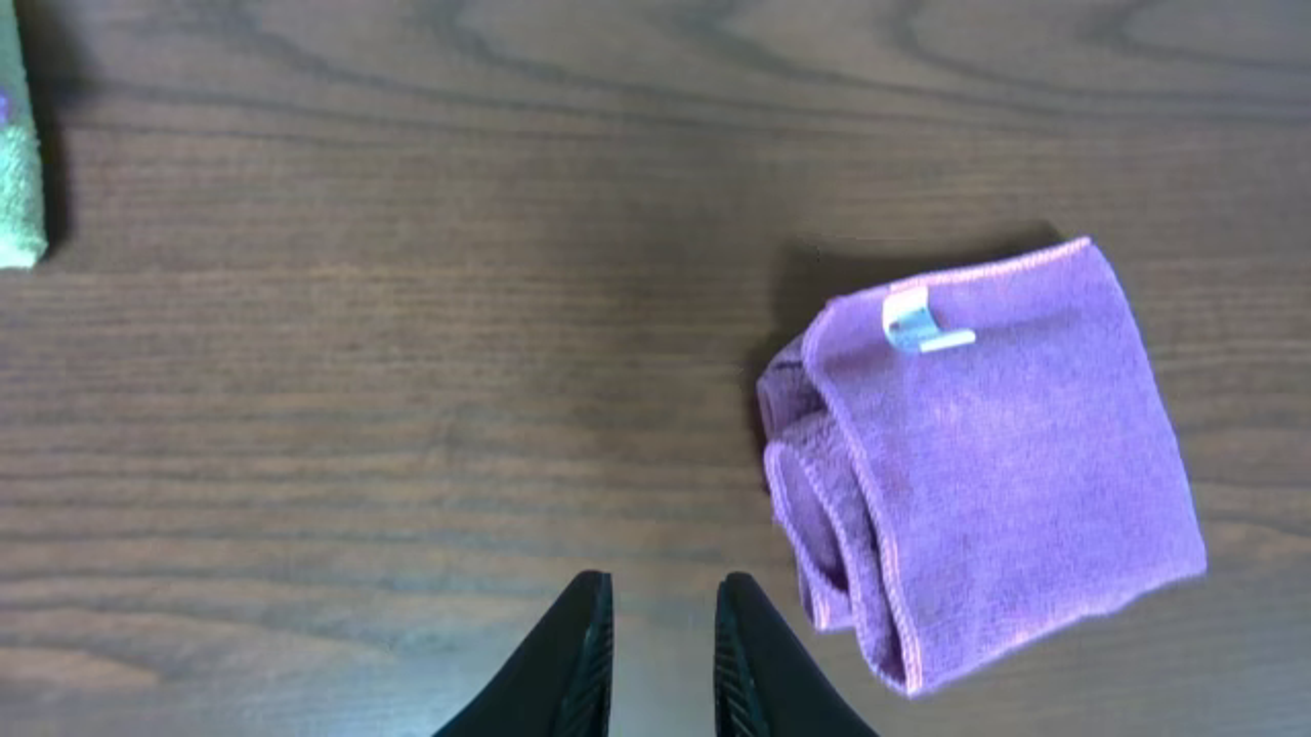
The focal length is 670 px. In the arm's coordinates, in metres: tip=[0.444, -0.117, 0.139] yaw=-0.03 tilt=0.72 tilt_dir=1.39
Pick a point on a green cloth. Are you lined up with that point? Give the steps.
Green cloth: at (21, 160)
Where the gripper would land if it went straight down: (604, 565)
Gap right in the picture ≈ -0.204 m
Gap up in the picture ≈ 0.132 m
Picture right, in the arm's axes = (cos(yaw), sin(yaw)) = (cos(-0.03), sin(-0.03)) = (1.000, -0.030)
Picture up, in the arm's axes = (-sin(yaw), cos(yaw)) = (0.030, 1.000)
Move = gap right · picture right + gap up · picture up = -0.204 · (1.000, -0.030) + 0.132 · (0.030, 1.000) = (-0.200, 0.138) m
New position = tip + move = (0.444, -0.117) + (-0.200, 0.138) = (0.244, 0.021) m
Distance to move = √((-0.200)² + 0.138²) = 0.243 m
Lined up (within 0.02 m)? 0.243 ≥ 0.02, so no
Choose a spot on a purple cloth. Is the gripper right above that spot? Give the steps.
Purple cloth: at (986, 512)
Where the gripper would land if it went straight down: (604, 565)
Gap right in the picture ≈ 0.121 m
Gap up in the picture ≈ 0.019 m
Picture right, in the arm's axes = (cos(yaw), sin(yaw)) = (cos(-0.03), sin(-0.03)) = (1.000, -0.030)
Picture up, in the arm's axes = (-sin(yaw), cos(yaw)) = (0.030, 1.000)
Move = gap right · picture right + gap up · picture up = 0.121 · (1.000, -0.030) + 0.019 · (0.030, 1.000) = (0.122, 0.015) m
New position = tip + move = (0.444, -0.117) + (0.122, 0.015) = (0.566, -0.102) m
Distance to move = √(0.122² + 0.015²) = 0.123 m
Lined up (within 0.02 m)? 0.123 ≥ 0.02, so no
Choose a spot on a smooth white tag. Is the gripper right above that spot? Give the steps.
Smooth white tag: at (912, 330)
Where the gripper would land if it went straight down: (604, 565)
Gap right in the picture ≈ 0.102 m
Gap up in the picture ≈ 0.080 m
Picture right, in the arm's axes = (cos(yaw), sin(yaw)) = (cos(-0.03), sin(-0.03)) = (1.000, -0.030)
Picture up, in the arm's axes = (-sin(yaw), cos(yaw)) = (0.030, 1.000)
Move = gap right · picture right + gap up · picture up = 0.102 · (1.000, -0.030) + 0.080 · (0.030, 1.000) = (0.104, 0.077) m
New position = tip + move = (0.444, -0.117) + (0.104, 0.077) = (0.548, -0.040) m
Distance to move = √(0.104² + 0.077²) = 0.129 m
Lined up (within 0.02 m)? 0.129 ≥ 0.02, so no
